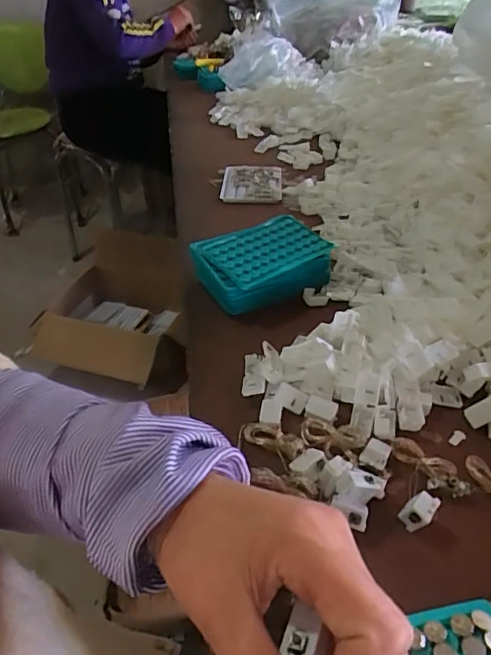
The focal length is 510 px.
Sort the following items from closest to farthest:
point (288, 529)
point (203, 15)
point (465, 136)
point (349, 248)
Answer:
point (288, 529) < point (349, 248) < point (465, 136) < point (203, 15)

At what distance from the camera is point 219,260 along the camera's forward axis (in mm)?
568

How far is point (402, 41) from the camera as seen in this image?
1550mm

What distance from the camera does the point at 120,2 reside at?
5.653ft

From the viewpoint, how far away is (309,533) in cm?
19.3

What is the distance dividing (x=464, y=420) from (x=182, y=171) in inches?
25.78

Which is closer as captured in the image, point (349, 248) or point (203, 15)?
point (349, 248)

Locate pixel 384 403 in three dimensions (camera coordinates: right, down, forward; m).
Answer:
(0.115, 0.063, 0.427)

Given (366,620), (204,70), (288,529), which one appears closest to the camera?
(366,620)

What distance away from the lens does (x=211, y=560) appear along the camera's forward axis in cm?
20.7

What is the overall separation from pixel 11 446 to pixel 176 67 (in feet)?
5.091

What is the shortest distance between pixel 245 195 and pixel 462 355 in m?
0.468

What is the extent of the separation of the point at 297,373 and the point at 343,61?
1.444m

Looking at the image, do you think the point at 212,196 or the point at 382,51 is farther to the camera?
the point at 382,51

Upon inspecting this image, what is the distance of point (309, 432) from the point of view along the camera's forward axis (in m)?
0.415

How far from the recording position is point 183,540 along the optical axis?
220 mm

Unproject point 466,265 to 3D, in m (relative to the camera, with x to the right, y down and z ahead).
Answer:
(0.252, -0.070, 0.586)

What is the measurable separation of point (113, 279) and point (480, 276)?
4.855 feet

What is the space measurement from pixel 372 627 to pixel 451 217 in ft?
1.892

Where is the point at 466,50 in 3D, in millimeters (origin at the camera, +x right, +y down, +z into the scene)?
(260, -325, 604)

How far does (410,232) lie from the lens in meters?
0.668

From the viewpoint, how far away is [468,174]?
0.679m

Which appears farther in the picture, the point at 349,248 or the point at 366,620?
the point at 349,248
